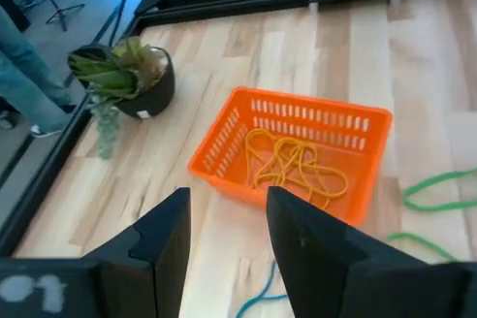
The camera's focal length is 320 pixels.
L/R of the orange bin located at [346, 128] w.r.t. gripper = Right.
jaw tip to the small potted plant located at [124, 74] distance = 29.6 cm.
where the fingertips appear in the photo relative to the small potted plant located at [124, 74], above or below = Below.
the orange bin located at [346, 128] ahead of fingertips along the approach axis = 19.0 cm.
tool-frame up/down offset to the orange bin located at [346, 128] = Down by 3.0 cm.
